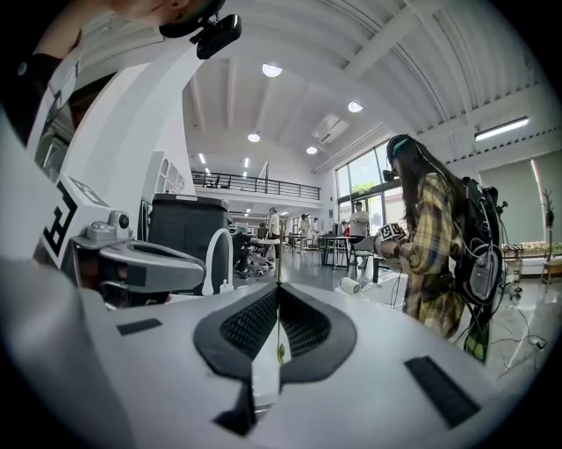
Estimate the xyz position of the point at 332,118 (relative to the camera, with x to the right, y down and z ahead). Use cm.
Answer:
(191.5, -371.9, 398.5)

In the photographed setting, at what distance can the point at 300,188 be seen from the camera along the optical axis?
6.581m

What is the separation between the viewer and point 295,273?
2603 mm

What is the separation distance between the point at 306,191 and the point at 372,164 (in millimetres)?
3302

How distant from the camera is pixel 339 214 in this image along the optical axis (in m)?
5.847

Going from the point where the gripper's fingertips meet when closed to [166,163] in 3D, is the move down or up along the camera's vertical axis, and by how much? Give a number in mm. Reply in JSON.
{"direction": "up", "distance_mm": 925}

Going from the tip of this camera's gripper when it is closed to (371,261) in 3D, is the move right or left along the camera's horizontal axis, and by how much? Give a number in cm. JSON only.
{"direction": "right", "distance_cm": 240.3}

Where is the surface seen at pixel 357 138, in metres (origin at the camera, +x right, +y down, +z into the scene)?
(2.967, -3.099, 4.177)

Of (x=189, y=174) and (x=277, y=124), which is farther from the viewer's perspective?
(x=277, y=124)

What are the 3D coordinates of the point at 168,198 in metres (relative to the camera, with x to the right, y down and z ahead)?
(-0.652, -0.124, 0.633)

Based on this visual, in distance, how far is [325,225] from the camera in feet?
20.767

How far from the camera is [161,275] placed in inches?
3.45

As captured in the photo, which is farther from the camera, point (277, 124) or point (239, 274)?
point (277, 124)

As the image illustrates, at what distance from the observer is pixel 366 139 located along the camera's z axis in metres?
4.141

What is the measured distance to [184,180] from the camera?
2.566 m

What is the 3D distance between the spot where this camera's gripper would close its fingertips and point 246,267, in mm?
2765

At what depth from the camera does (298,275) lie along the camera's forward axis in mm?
2461

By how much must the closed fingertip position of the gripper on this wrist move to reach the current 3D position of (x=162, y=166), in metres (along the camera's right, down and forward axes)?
(-1.707, -0.840, 1.375)

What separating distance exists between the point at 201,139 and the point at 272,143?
329.8 centimetres

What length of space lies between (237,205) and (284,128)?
413.9 cm

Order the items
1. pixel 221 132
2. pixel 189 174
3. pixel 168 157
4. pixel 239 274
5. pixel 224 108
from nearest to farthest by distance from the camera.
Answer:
1. pixel 168 157
2. pixel 239 274
3. pixel 189 174
4. pixel 224 108
5. pixel 221 132

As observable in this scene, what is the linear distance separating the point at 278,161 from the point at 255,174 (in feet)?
4.346

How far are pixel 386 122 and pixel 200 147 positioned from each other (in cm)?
733.0

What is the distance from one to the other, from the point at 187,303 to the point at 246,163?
21.918ft

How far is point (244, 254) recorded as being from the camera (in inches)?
100.49

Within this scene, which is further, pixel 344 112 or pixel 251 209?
pixel 251 209

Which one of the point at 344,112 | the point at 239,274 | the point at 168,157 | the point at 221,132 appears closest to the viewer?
the point at 168,157
